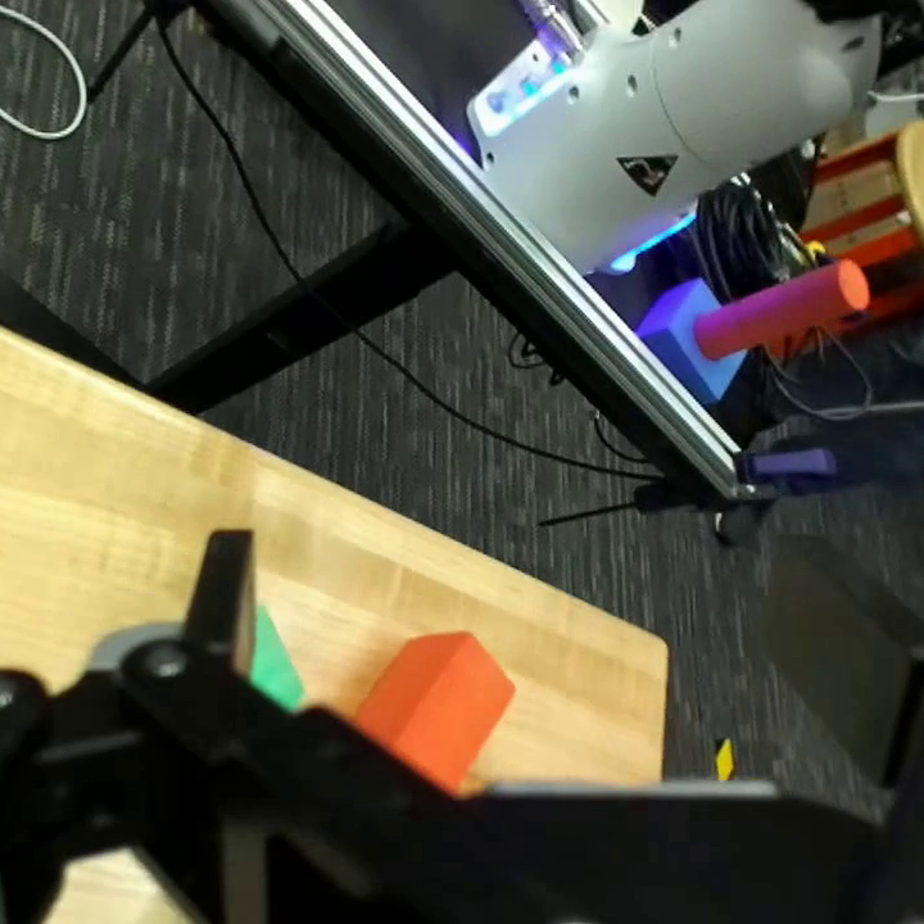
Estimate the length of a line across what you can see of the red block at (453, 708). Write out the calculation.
Real size ≈ 5.0 cm
Opposite edges: (387, 667), (490, 732)
Size in the image = √((490 − 387)² + (732 − 667)²) = 122 px
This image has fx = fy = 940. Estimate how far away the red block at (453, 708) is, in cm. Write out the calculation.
Distance = focal length × real size / size in the image = 940 × 5.0 / 122 = 38.5 cm
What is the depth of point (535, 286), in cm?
68.9
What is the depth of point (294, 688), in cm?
34.6
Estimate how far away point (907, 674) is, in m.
0.12
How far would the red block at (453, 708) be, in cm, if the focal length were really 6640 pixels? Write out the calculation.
Distance = focal length × real size / size in the image = 6640 × 5.0 / 122 = 272.1 cm
